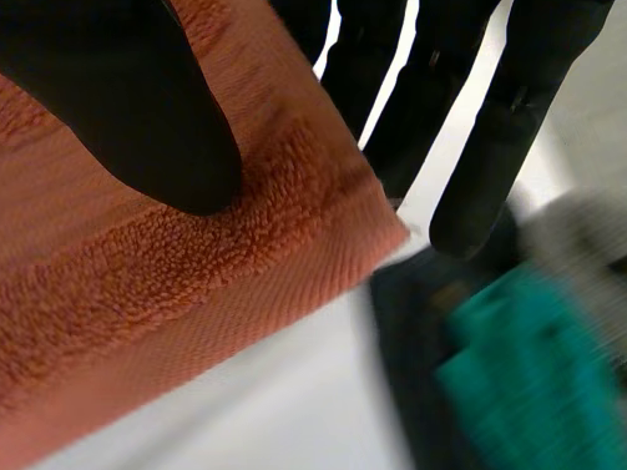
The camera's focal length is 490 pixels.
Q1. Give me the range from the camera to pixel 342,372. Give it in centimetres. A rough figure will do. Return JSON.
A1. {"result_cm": 32}

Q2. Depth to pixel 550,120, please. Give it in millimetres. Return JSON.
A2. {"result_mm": 584}

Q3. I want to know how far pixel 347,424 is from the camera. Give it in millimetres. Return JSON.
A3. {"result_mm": 313}

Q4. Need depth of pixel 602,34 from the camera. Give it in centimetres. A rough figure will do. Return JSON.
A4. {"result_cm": 52}

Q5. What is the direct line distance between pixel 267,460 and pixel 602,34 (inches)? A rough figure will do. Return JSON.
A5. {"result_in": 21}

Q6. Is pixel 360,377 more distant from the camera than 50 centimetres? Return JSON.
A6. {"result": false}

